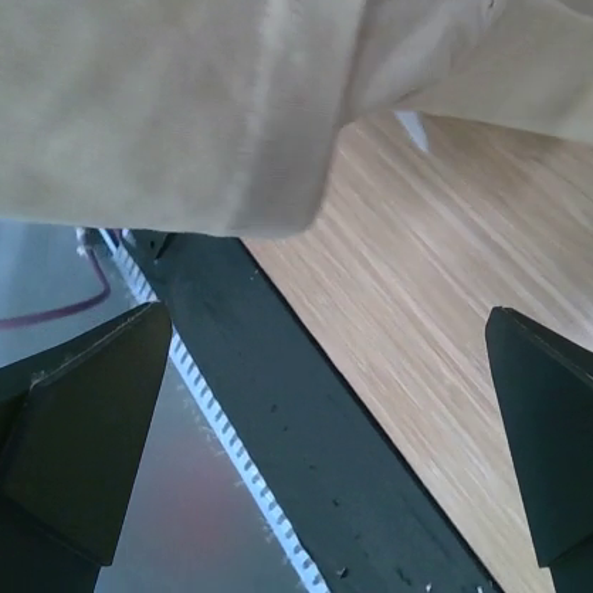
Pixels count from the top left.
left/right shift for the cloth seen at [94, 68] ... left by 57 mm
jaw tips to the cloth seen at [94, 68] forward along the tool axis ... 40 mm
